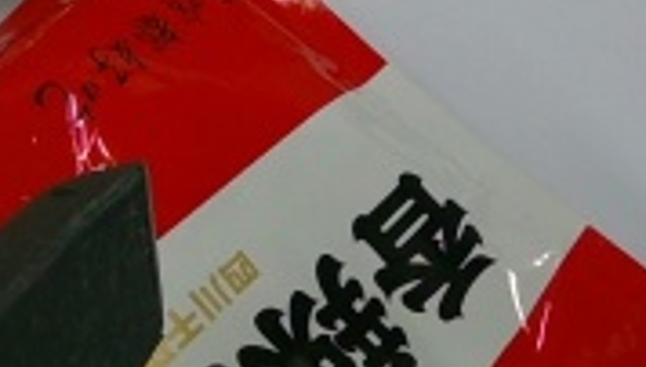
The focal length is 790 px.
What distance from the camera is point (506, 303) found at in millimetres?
154

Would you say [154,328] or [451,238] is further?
[451,238]

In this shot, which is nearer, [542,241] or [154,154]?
[154,154]

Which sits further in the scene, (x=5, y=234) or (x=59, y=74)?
(x=59, y=74)

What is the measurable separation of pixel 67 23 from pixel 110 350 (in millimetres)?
79

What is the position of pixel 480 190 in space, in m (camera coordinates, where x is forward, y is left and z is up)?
(0.167, -0.034, -0.002)

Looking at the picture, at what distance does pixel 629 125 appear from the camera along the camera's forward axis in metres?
0.193

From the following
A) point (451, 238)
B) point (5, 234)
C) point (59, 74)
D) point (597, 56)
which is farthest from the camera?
point (597, 56)

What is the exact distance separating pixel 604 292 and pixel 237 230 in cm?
7.9

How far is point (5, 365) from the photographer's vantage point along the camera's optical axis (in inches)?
2.56

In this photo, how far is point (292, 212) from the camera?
14.5 centimetres

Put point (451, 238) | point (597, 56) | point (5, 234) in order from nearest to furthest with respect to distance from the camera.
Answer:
point (5, 234), point (451, 238), point (597, 56)

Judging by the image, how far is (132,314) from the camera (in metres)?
0.089

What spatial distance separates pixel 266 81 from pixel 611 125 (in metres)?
0.092

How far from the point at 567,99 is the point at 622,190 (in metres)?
0.027

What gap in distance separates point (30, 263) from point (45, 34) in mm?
81

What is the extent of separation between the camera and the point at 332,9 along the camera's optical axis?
18.9 centimetres

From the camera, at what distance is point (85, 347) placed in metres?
0.078

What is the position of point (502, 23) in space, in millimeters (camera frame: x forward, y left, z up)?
(200, -47, 42)

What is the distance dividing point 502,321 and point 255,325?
0.162 ft

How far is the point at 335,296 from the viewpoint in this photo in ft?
0.471

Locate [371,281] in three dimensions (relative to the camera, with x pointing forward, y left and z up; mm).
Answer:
(147, -10, -18)

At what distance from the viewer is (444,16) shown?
0.646 ft
